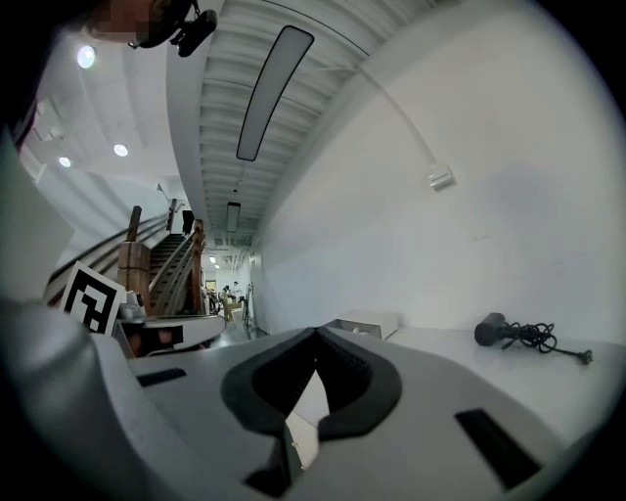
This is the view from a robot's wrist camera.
Query: For my depth test, please say which of the point at (218, 320) and the point at (186, 179) is the farther object.
Result: Farther: the point at (186, 179)
Query: If you measured from the camera, would the point at (381, 227) or the point at (179, 209) be closer?
Result: It's the point at (381, 227).
Query: Where in the image do you see any box, and how far from the camera (in inches)? Don't guess: give 'missing' if it isn't shown.
Result: (364, 325), 23.1 inches
